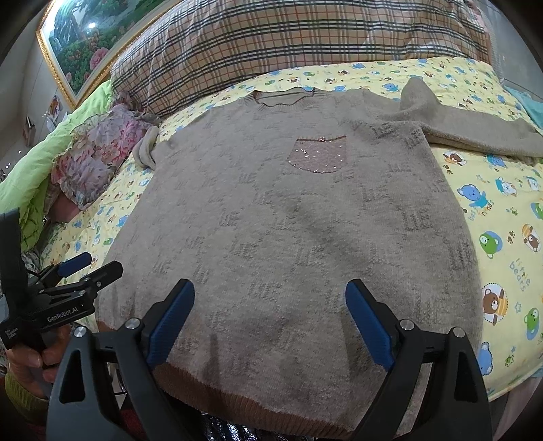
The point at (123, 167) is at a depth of 55.1cm.
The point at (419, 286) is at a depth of 10.8cm.
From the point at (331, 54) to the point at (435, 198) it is 52.2cm.
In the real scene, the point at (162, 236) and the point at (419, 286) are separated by 28.1cm, point to point.
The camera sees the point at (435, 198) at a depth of 14.0cm.
